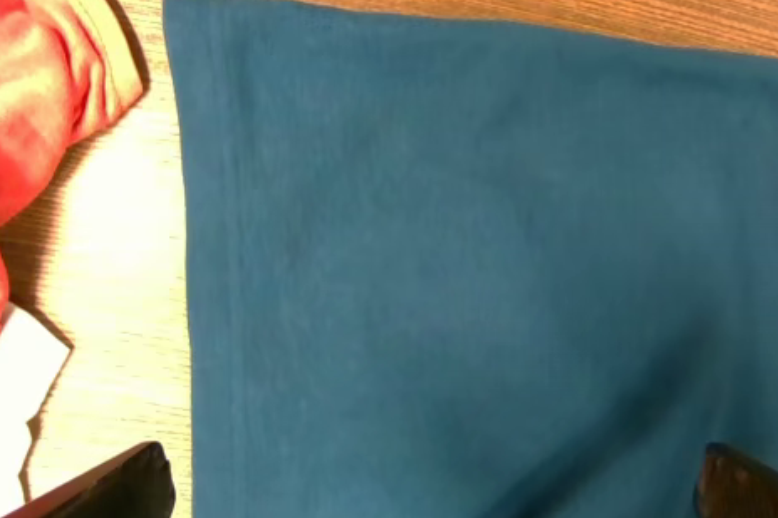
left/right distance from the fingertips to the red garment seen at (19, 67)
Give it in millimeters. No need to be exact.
141 to the left
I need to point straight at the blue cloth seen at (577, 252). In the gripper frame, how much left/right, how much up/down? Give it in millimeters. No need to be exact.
62 to the right / 23 down
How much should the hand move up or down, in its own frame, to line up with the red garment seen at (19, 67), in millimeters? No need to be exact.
56 up
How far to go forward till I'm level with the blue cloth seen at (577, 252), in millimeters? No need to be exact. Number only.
150
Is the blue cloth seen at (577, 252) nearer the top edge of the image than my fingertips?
yes
